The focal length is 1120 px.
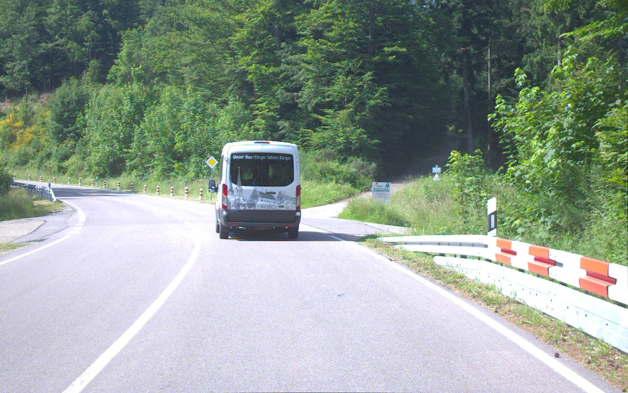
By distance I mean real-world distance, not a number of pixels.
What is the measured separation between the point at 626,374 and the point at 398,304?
5.07 m

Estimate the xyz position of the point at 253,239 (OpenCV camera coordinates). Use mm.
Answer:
(-1447, 1143, 27629)

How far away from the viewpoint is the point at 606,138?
19.4 m

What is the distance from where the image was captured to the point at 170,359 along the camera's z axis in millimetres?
9493

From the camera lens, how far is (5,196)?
59017 millimetres

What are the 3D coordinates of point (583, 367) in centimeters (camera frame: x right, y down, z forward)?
(219, 140, 905)

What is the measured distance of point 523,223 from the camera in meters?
22.4

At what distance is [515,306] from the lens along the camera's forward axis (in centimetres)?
1315

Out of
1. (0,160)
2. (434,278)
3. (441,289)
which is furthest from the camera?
(0,160)

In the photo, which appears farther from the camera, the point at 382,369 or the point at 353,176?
the point at 353,176

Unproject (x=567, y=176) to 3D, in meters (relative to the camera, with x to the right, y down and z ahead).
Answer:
(4.23, -0.26, 18.52)

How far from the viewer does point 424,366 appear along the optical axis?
9.14m

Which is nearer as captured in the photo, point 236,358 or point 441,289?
point 236,358

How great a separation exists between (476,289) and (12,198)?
1760 inches

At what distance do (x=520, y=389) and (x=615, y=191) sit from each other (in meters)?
9.71

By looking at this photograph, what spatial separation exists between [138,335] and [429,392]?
3.82 m

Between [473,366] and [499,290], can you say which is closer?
[473,366]

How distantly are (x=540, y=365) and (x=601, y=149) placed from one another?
33.3 feet

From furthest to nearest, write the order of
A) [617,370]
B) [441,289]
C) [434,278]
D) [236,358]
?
[434,278] > [441,289] > [236,358] > [617,370]

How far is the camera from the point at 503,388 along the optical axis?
26.7 feet

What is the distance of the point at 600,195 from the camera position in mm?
17562

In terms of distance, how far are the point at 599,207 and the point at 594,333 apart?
26.6 feet

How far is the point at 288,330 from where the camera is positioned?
1125 centimetres
